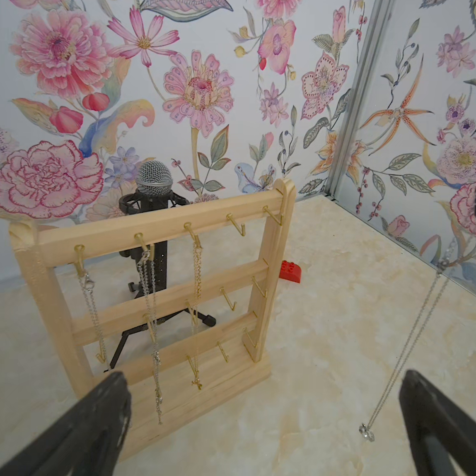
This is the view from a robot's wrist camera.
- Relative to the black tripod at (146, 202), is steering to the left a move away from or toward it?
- toward
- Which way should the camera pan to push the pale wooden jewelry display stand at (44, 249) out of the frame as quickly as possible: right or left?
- right
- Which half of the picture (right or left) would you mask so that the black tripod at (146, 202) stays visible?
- right
